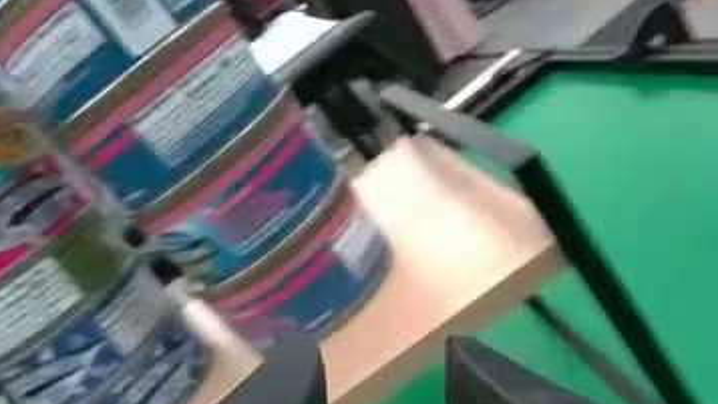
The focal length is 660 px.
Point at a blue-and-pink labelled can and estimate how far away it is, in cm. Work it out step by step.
Location: (312, 282)
Opposite edges: (240, 334), (376, 227)
Apparent size = √((376 - 240)² + (334 - 227)²) = 173 px
Actual size ≈ 7.3 cm
Depth = focal length · actual size / apparent size = 660 · 7.3 / 173 = 27.8 cm
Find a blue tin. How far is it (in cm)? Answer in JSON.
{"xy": [103, 376], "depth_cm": 28.2}
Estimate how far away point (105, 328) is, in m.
0.282
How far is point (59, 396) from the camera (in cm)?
28.2
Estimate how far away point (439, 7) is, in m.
4.529
